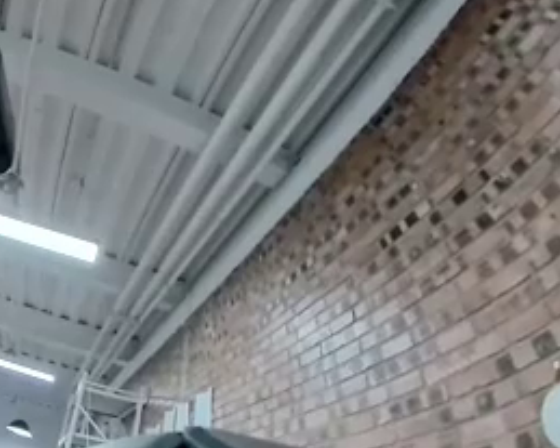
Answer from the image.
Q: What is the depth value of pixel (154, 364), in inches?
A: 109.8
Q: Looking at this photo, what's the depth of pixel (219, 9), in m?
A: 1.631
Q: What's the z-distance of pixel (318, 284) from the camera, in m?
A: 1.403
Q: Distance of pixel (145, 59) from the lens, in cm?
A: 173.3
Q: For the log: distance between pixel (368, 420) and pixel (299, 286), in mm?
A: 692
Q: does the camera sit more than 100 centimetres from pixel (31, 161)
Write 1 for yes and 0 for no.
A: 1
